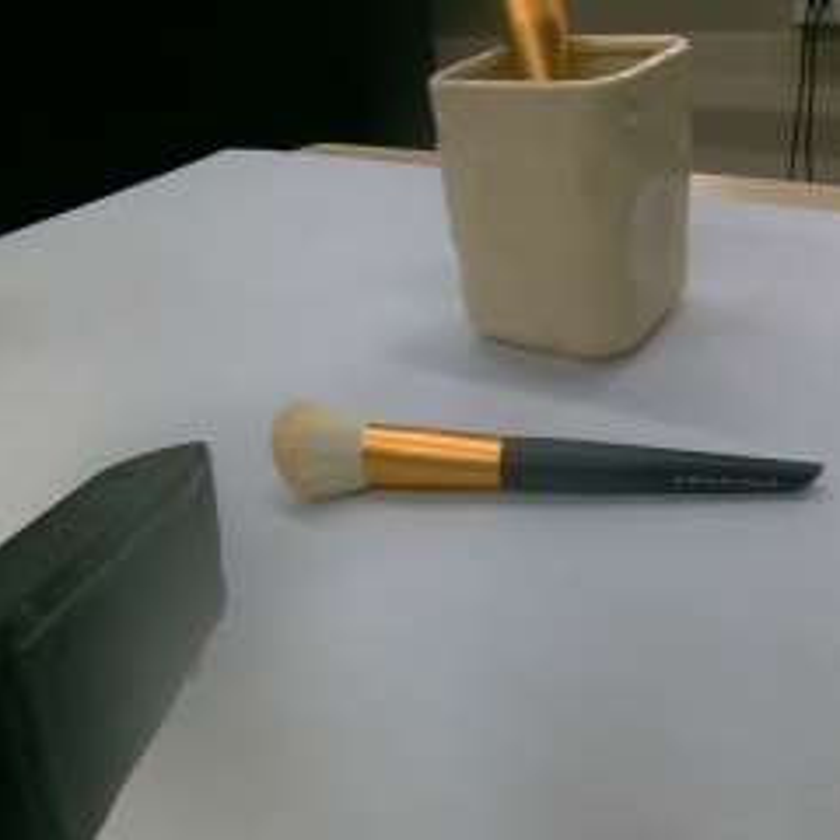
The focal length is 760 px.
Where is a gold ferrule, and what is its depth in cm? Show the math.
Position in the image: (414, 460)
Edges: (361, 454), (497, 464)
Size in pixels = √((497 − 361)² + (464 − 454)²) = 136 px
Physical size ≈ 4.5 cm
Distance = focal length × physical size ÷ size in pixels = 760 × 4.5 ÷ 136 = 25.1 cm
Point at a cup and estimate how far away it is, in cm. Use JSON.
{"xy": [565, 152], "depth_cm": 25.7}
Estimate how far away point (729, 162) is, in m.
1.488
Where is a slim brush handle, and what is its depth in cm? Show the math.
Position in the image: (551, 463)
Edges: (502, 465), (817, 465)
Size in pixels = 817 − 502 = 315 px
Physical size ≈ 9.7 cm
Distance = focal length × physical size ÷ size in pixels = 760 × 9.7 ÷ 315 = 23.4 cm
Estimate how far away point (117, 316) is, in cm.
40.1
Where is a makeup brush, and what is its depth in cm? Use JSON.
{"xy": [344, 456], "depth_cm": 24.7}
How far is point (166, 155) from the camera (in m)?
1.144
